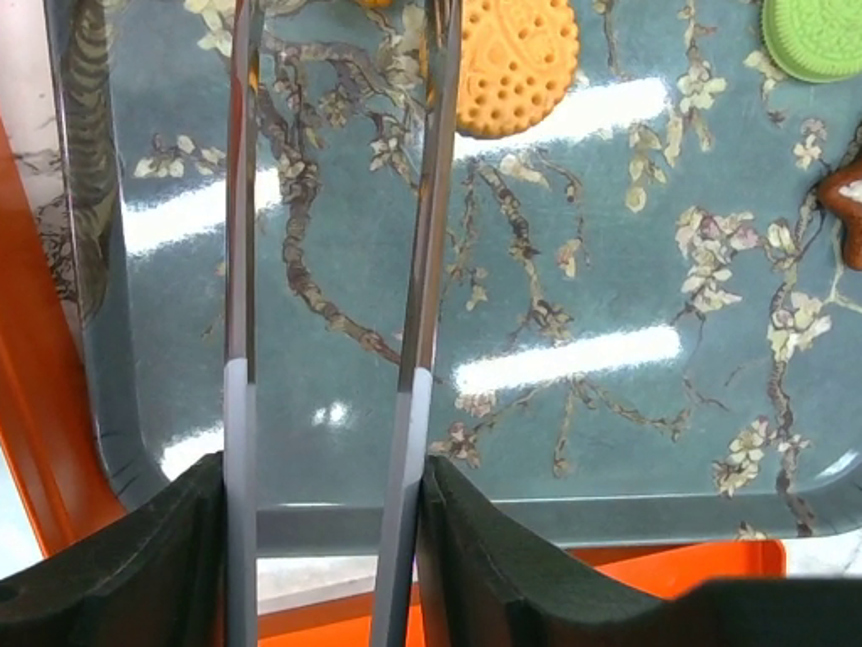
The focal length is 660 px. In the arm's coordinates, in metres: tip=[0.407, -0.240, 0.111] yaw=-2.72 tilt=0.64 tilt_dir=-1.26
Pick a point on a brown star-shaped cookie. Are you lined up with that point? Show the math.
Brown star-shaped cookie: pixel (854, 192)
Where the gripper would land if it went straight down: (317, 382)
Error right in the picture ~ 0.177 m
Error up in the picture ~ 0.064 m
Picture right, in the arm's axes = (cos(yaw), sin(yaw)) = (cos(-2.72), sin(-2.72)) = (-0.912, -0.409)
Picture up, in the arm's axes = (-sin(yaw), cos(yaw)) = (0.409, -0.912)
Move = error right * picture right + error up * picture up = 0.177 * (-0.912, -0.409) + 0.064 * (0.409, -0.912) = (-0.135, -0.131) m
New position = tip + move = (0.407, -0.240) + (-0.135, -0.131) = (0.272, -0.371) m
Length of the move = sqrt((-0.135)**2 + (-0.131)**2) = 0.188 m
Lined up (within 0.02 m)? 0.188 >= 0.02, so no
